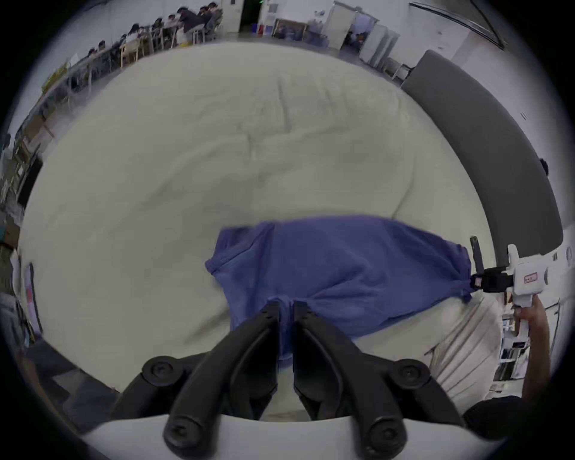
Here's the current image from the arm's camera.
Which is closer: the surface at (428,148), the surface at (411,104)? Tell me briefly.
The surface at (428,148) sits closer.
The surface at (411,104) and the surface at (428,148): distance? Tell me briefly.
About 58.9cm apart.
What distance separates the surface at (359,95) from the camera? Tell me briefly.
43.8cm.
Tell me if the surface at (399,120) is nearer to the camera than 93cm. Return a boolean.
True
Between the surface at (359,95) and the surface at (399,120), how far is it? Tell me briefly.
approx 17.5cm
